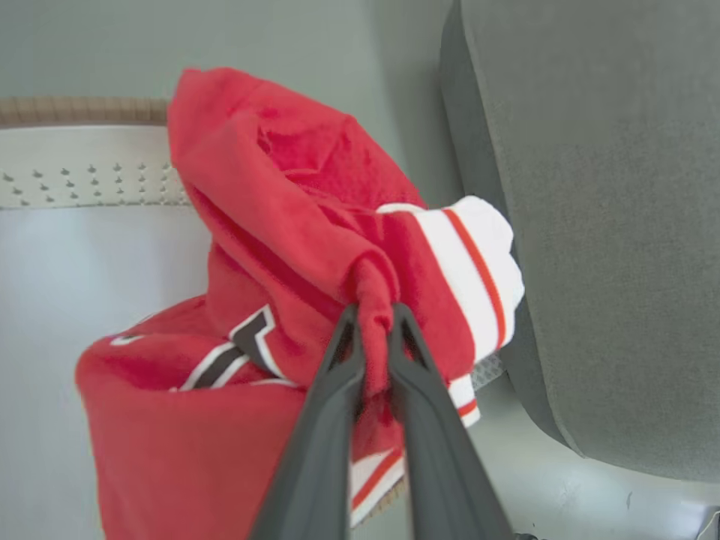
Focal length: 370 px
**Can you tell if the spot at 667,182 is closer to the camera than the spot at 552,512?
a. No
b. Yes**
b

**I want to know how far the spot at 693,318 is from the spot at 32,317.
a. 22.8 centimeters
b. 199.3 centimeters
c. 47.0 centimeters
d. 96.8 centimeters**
c

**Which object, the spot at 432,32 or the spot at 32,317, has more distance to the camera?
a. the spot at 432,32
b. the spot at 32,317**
a

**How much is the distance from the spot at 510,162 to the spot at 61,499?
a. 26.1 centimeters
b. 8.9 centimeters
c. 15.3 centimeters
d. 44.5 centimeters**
d

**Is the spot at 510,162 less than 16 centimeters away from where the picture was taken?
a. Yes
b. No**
b

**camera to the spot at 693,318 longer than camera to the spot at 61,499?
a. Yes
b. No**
a

